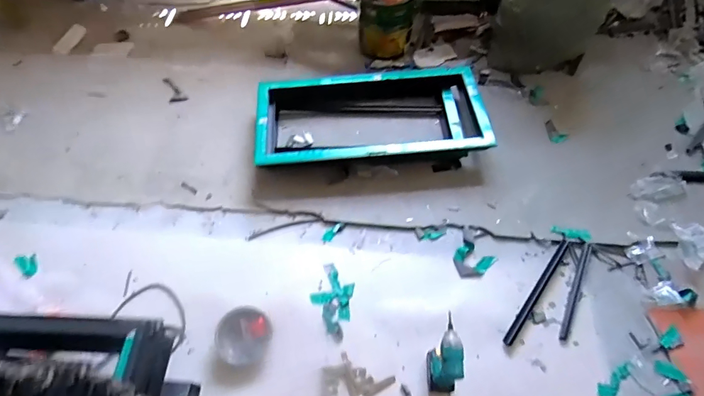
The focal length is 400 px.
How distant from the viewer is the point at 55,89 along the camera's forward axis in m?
2.05

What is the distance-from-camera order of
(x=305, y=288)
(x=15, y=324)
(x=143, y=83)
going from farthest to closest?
(x=143, y=83)
(x=305, y=288)
(x=15, y=324)

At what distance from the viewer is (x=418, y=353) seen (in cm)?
136.4

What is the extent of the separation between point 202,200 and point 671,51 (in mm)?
2365

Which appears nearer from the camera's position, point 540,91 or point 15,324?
point 15,324

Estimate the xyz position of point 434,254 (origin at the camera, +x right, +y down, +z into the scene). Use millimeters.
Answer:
(323, 220, 1572)

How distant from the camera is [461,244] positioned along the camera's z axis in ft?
5.20

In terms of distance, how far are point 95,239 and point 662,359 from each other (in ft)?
6.85

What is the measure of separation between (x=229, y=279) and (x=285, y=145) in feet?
2.17

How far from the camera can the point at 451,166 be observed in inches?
68.85

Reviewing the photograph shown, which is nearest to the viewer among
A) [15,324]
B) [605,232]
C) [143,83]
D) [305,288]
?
[15,324]

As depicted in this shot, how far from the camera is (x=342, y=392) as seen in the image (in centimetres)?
127.8

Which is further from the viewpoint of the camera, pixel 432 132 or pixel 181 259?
pixel 432 132

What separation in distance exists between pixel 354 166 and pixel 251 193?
1.488ft

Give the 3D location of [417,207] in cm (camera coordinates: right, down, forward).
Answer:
(26.6, 4.0, 164.0)

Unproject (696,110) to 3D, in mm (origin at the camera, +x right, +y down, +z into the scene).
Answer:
(1641, -417, 1913)

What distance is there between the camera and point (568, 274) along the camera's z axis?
1.52 metres

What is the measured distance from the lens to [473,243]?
1.59 metres

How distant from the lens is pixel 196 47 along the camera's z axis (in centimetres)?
222.3

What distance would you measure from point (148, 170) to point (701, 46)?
2852mm

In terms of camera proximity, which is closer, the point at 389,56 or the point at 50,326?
the point at 50,326

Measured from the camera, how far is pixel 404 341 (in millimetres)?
1385

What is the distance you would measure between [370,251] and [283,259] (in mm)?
337
